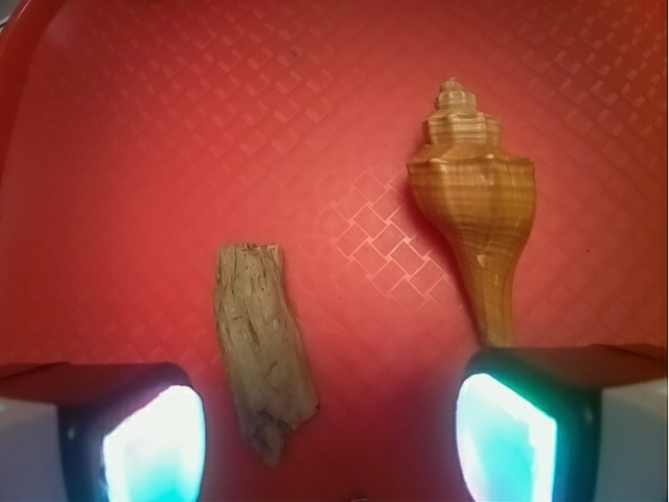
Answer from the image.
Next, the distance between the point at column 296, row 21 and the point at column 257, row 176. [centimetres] around 6.1 centimetres
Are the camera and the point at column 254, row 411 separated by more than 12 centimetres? no
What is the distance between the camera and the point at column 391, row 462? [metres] around 0.100 metres
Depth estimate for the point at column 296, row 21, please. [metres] around 0.123 metres
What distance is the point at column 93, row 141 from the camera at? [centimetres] around 12.8 centimetres
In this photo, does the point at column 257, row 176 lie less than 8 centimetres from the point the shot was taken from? no
